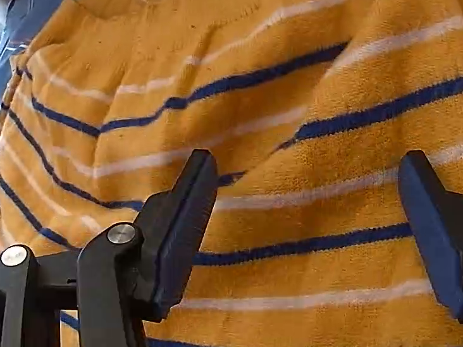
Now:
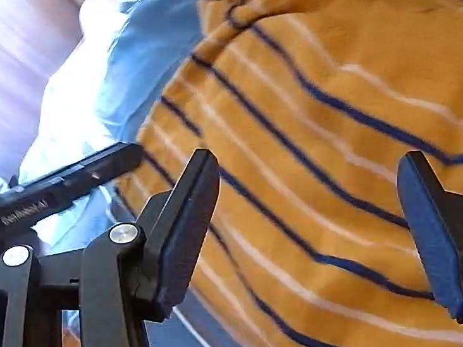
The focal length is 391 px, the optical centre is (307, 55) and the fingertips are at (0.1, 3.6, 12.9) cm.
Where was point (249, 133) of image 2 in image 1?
[23, 152]
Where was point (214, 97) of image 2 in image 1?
[6, 131]
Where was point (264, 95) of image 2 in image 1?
[29, 119]
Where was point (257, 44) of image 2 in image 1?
[26, 81]
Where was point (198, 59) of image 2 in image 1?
[4, 106]
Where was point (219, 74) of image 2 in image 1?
[11, 112]
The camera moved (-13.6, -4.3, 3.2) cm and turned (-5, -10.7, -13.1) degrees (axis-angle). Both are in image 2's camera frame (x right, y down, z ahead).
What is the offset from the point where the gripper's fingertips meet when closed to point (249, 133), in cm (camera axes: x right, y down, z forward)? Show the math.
In image 1: (23, 152)
Lens distortion: too large to triangulate
Depth ≈ 24.7 cm
Right of the camera = (x - centre x) × depth / focal length = (249 - 307) × 24.7 / 391 = -3.7 cm
Down from the camera = (y - centre y) × depth / focal length = (133 - 55) × 24.7 / 391 = 4.9 cm
From the fingertips = (right, down, depth) - fingertips = (-3.7, 4.9, 24.7) - (0.1, 3.6, 12.9) = (-3.8, 1.3, 11.8) cm
Is that point where the fingertips would close? no
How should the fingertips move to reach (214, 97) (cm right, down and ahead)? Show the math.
In image 1: (6, 131)
Lens distortion: too large to triangulate
Depth ≈ 27.9 cm
Right of the camera ≈ -6.8 cm
Down from the camera ≈ 3.1 cm
From the fingertips = (right, down, depth) - fingertips = (-6.8, 3.1, 27.9) - (0.1, 3.6, 12.9) = (-6.9, -0.5, 15.0) cm
Is that point where the fingertips would close? no
